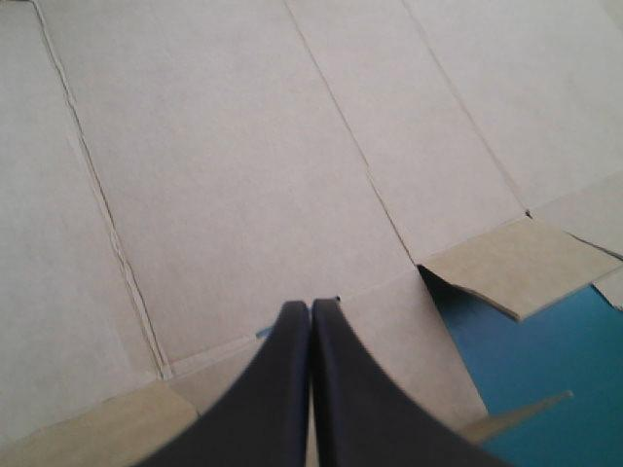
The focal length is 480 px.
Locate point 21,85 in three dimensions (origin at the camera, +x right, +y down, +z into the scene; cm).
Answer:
(-18.7, -8.2, 32.0)

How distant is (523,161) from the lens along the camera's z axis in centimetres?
38.6

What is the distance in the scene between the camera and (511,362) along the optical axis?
331 mm

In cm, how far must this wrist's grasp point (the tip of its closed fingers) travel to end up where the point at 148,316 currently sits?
20.0

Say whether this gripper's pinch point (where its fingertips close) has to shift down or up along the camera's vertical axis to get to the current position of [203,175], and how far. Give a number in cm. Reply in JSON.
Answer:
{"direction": "up", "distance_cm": 5.4}

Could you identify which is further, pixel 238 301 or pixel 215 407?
pixel 238 301

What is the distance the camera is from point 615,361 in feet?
1.15

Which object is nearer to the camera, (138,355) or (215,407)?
(215,407)

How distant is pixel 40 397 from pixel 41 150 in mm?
149

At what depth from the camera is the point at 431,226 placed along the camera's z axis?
0.35 meters

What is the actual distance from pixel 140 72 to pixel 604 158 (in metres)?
0.37

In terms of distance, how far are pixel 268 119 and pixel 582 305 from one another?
269 mm

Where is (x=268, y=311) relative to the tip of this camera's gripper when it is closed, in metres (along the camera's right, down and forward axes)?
(-0.027, 0.034, 0.187)

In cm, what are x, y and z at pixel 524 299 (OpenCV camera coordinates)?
(11.9, 4.9, 26.6)

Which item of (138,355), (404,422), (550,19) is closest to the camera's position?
(404,422)

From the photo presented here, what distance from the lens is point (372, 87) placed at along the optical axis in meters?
0.38

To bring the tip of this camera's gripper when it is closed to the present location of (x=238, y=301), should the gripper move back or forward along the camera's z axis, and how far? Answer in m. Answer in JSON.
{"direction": "forward", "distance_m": 0.185}

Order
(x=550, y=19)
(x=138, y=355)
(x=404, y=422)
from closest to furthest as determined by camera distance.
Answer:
(x=404, y=422) → (x=138, y=355) → (x=550, y=19)

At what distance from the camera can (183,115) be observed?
33.7 centimetres

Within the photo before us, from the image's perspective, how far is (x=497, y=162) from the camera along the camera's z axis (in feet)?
1.25

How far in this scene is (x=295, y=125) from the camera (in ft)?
1.16

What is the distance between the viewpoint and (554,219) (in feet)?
1.23

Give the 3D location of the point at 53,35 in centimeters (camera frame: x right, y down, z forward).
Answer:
(-17.5, -12.0, 33.5)

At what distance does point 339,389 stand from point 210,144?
0.28 meters

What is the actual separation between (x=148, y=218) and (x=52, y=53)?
5.29 inches

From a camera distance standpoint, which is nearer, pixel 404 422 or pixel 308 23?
pixel 404 422

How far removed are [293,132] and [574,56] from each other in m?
0.27
